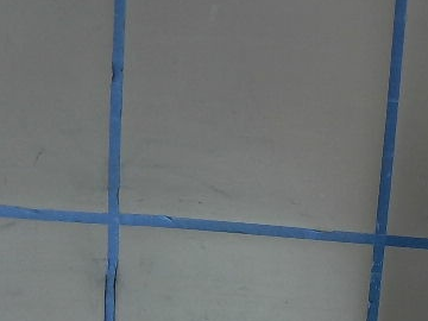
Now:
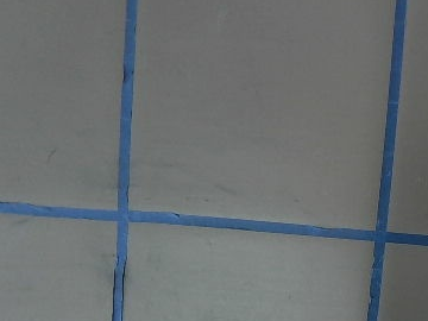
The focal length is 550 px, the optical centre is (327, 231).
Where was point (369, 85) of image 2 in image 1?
[368, 82]
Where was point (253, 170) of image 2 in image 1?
[248, 171]
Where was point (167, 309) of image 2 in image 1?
[160, 315]
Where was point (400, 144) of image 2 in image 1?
[400, 144]
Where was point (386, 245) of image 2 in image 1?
[386, 249]
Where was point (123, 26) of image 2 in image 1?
[111, 21]
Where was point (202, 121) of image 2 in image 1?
[195, 121]
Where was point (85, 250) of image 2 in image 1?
[74, 254]
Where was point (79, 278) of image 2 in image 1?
[69, 283]
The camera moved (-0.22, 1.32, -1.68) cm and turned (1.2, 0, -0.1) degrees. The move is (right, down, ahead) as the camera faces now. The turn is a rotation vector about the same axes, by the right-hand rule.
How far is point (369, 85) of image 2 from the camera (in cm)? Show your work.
Same point in image 1: (368, 82)
Lens distortion: small
With the camera's turn undone = (368, 82) rotated by (-1.2, 0, 0.1) degrees = (368, 94)
Shift in y = 94 - 85 = 9 px, too small to triangulate
Estimated depth ≈ 49.3 cm
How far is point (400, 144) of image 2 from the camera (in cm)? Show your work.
Same point in image 1: (400, 144)
Lens distortion: small
With the camera's turn undone = (400, 144) rotated by (-1.2, 0, 0.1) degrees = (400, 156)
Shift in y = 156 - 144 = 12 px
Pixels from centre = 156 - 231 = -75 px
Depth = (focal length · move down - pixels from centre · move ahead) / shift = (550 · 1.32 - (-75) · (-1.68)) / 12 = (726 - 126) / 12 = 600 / 12 = 50.0 cm
